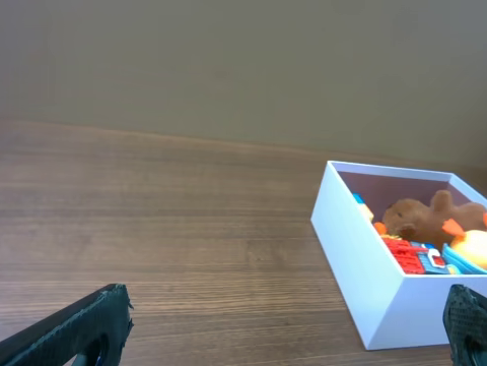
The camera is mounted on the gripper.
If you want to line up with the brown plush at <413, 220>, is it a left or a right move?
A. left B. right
B.
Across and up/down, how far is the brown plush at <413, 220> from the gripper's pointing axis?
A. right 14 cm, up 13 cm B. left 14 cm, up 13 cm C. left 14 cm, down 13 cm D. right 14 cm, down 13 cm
D.
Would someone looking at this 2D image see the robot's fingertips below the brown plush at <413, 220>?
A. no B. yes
B.
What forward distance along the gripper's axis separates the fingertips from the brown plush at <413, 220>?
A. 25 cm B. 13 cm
A.
